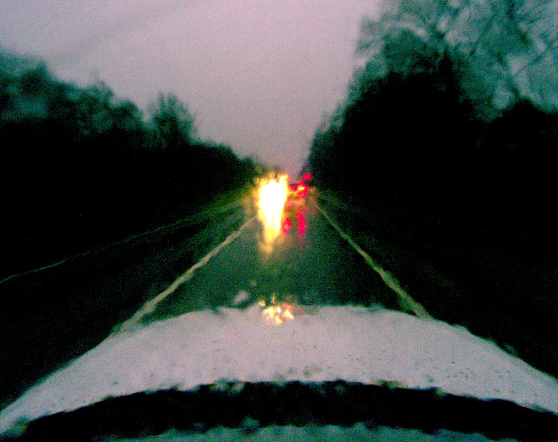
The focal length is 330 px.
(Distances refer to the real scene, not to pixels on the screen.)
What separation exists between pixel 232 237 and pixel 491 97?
2113cm

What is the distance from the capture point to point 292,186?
70.6ft

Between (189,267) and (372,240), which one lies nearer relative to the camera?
(189,267)

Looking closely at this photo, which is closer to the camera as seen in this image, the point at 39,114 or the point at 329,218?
the point at 329,218

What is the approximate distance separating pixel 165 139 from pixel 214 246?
29.9m

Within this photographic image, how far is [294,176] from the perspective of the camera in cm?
2156

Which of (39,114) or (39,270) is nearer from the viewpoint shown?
(39,270)

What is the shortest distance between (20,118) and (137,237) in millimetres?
15315

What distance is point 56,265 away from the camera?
739 centimetres

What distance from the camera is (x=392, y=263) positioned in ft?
21.6

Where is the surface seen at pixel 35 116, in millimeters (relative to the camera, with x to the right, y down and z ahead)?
(-13457, -5703, 18005)

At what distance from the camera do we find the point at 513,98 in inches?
864

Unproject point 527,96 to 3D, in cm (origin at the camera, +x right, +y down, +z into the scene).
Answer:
(1708, -841, 2128)

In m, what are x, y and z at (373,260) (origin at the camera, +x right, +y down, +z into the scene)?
(1.84, 0.74, 6.49)

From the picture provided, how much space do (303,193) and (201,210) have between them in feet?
21.8

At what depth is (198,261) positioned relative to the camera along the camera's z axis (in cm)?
663

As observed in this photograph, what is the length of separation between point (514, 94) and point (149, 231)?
94.3ft

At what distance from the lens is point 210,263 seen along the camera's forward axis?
6877 millimetres

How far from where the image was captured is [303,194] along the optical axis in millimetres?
21524

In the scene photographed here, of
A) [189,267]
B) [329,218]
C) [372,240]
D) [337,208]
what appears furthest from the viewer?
[337,208]

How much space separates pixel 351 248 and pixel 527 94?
22.4 meters

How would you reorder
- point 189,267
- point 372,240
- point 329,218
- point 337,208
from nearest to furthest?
point 189,267, point 372,240, point 329,218, point 337,208

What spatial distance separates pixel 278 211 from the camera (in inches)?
852
